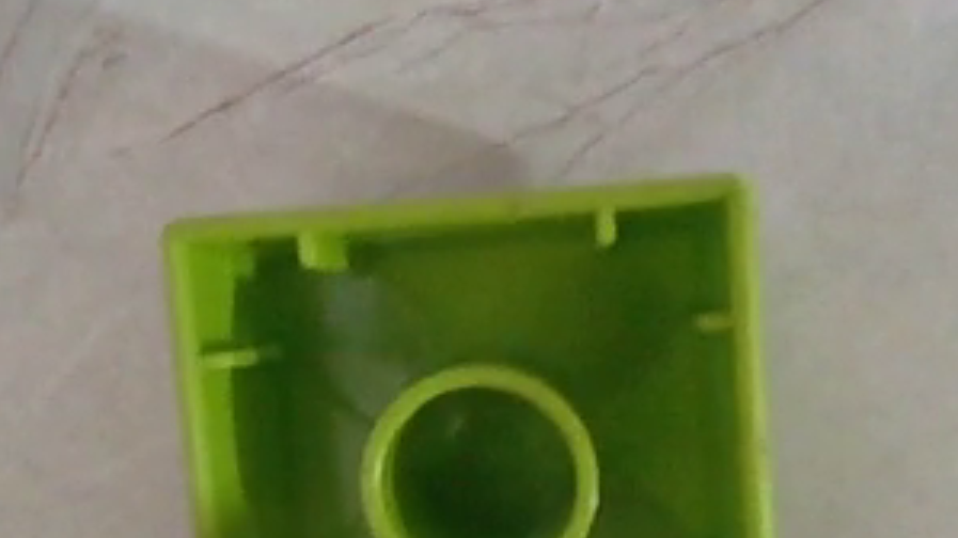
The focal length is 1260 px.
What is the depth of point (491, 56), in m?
0.089
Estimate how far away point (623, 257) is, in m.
0.084
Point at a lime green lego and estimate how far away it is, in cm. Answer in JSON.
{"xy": [479, 443], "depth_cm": 8.4}
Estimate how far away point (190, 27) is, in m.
0.089
